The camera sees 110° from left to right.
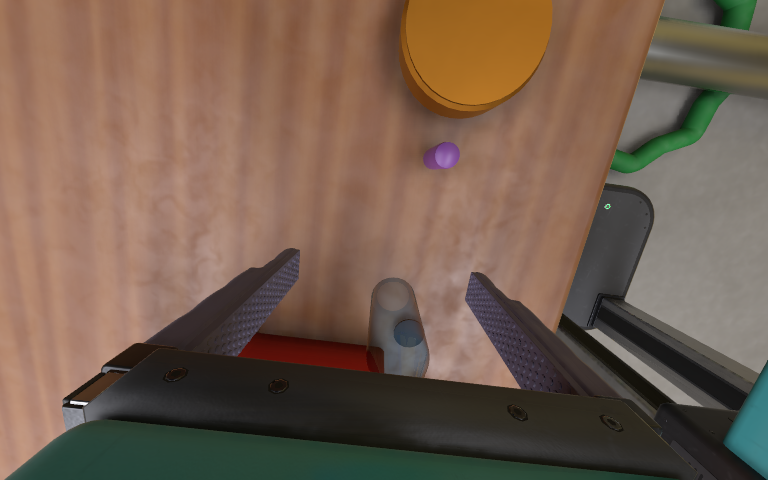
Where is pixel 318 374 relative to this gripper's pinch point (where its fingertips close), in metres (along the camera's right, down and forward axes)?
(-0.017, 0.008, -0.137)

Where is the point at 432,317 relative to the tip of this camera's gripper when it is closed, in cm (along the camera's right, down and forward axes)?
(6.9, 8.4, 17.9)

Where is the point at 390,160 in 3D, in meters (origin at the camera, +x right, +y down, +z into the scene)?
(0.008, -0.098, 0.333)

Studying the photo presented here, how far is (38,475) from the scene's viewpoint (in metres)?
0.04

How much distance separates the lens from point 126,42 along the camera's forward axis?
0.990 feet

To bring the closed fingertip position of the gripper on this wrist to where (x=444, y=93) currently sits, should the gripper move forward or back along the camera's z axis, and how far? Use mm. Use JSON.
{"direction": "forward", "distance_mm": 44}

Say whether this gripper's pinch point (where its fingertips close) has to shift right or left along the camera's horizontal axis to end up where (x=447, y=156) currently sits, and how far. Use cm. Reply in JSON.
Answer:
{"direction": "right", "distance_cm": 6.0}

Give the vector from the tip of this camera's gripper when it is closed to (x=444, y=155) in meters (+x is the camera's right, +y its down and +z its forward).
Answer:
(0.057, -0.107, 0.051)

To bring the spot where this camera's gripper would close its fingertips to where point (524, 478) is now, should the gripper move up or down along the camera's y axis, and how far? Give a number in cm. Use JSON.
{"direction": "down", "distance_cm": 1.8}

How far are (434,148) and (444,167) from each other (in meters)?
0.02

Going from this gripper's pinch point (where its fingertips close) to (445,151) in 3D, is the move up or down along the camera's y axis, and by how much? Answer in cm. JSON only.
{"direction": "up", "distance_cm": 11.1}

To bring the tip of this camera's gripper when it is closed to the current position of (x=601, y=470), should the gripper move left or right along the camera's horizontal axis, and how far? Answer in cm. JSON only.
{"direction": "right", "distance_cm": 4.6}

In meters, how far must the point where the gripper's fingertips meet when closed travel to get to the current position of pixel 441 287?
0.19

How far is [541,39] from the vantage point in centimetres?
24.0

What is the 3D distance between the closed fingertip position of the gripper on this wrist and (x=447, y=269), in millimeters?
184

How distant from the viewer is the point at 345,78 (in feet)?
1.02

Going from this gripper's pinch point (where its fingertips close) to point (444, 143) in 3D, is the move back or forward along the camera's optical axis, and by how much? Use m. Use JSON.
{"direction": "forward", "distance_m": 0.052}

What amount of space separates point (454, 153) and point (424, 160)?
0.229 ft

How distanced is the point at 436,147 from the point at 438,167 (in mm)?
20

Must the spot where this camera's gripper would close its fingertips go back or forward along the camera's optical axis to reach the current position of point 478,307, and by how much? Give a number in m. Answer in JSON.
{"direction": "back", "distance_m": 0.025}
